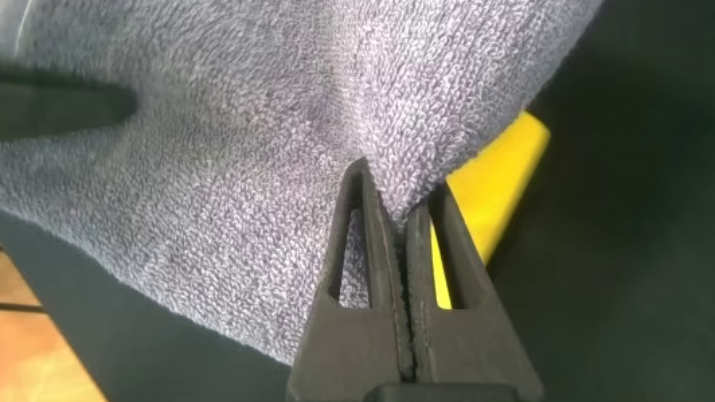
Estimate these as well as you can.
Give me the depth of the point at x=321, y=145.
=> roughly 13.7 centimetres
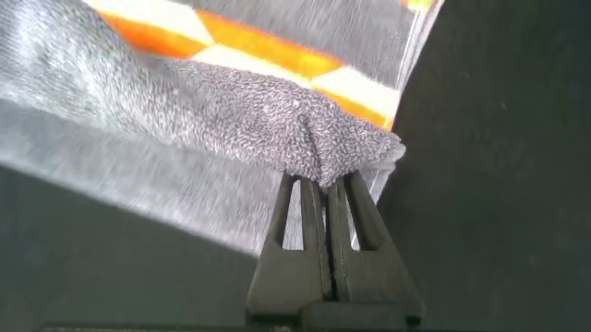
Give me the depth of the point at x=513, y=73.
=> roughly 16.6 centimetres
